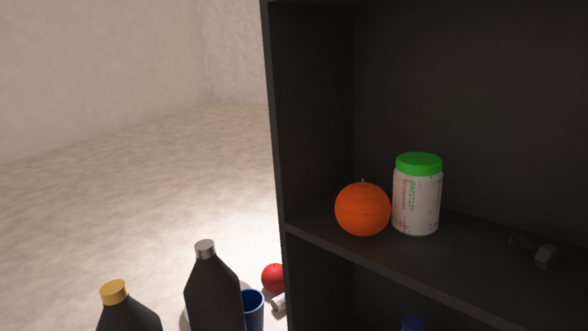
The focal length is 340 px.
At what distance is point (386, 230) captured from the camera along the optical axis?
47.6cm

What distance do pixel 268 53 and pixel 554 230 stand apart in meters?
0.430

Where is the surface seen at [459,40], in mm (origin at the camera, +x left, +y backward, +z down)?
(-217, -442, -164)

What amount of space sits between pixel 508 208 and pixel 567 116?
138 millimetres

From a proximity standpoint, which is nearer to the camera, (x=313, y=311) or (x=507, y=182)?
(x=507, y=182)

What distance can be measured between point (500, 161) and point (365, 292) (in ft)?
1.277

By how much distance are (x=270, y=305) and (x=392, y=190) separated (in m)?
0.431

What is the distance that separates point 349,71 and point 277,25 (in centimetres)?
17.5

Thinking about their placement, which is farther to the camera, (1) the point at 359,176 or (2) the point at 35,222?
(2) the point at 35,222

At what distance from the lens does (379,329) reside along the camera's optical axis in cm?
70.5

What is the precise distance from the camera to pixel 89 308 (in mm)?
833

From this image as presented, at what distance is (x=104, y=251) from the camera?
1.064m

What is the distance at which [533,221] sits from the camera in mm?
447

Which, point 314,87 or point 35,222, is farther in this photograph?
point 35,222

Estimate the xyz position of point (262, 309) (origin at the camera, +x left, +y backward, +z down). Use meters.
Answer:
(0.064, -0.680, 0.291)

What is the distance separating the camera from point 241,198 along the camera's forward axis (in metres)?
1.360

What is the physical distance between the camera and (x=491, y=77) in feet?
1.412

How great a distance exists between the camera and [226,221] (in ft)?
3.915

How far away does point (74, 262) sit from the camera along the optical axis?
101.8 centimetres

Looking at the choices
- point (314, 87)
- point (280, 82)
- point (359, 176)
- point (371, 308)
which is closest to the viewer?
point (280, 82)

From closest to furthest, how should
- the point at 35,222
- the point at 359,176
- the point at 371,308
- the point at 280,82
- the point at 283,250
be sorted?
the point at 280,82, the point at 283,250, the point at 359,176, the point at 371,308, the point at 35,222

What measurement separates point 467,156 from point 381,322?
405mm

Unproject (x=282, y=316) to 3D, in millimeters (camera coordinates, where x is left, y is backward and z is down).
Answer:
(26, -772, 345)
